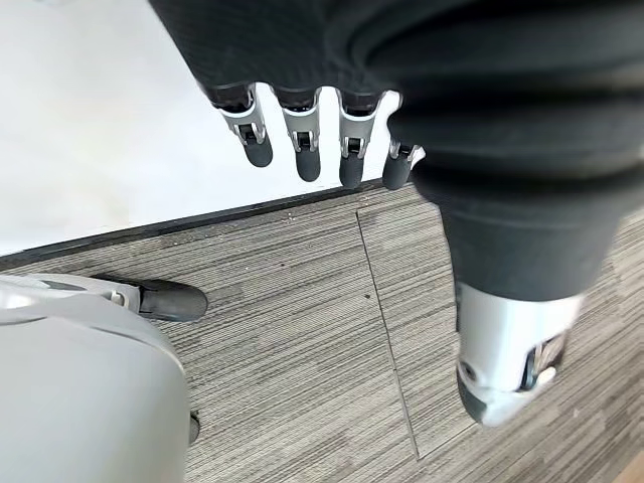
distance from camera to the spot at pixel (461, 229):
0.06 meters.
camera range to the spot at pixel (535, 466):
0.91 meters.
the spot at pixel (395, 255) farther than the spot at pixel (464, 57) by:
0.70 meters.
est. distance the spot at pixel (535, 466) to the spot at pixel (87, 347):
1.17 meters.
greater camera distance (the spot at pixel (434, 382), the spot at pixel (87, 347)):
The spot at pixel (434, 382).
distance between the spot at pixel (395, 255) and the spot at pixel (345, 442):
0.43 meters.
